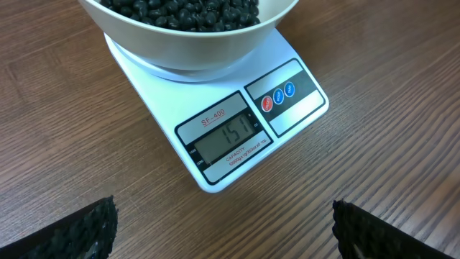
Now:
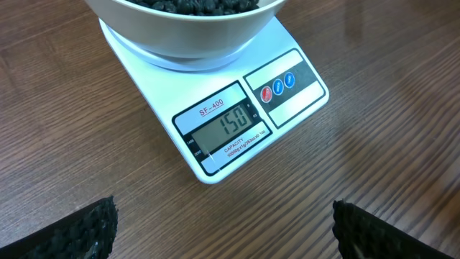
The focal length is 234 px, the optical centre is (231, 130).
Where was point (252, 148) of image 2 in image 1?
[253, 157]
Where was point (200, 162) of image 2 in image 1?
[203, 171]
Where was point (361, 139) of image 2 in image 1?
[362, 146]
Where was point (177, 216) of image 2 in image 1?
[180, 225]
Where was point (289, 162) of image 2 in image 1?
[290, 171]
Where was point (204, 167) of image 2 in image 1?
[206, 177]
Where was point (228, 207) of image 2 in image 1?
[230, 216]
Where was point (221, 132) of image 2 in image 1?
[222, 141]
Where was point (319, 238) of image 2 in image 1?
[322, 245]
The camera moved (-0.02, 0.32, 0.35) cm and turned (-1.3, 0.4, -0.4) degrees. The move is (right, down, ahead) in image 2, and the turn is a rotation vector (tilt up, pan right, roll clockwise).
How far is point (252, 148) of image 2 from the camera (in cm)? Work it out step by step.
Match in image 1: (253, 157)
Lens distortion: small
Corrected for the turn = (253, 157) rotated by (1.3, -0.4, 0.4) degrees = (251, 152)
Parallax in y = 152 - 148 = 4 px, too small to triangulate
Estimated depth ~ 19.6 cm
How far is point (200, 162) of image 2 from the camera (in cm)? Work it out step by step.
Match in image 1: (203, 171)
Lens distortion: small
Corrected for the turn = (203, 171) rotated by (1.3, -0.4, 0.4) degrees = (201, 165)
Parallax in y = 165 - 162 = 3 px, too small to triangulate
Estimated depth ~ 18.2 cm
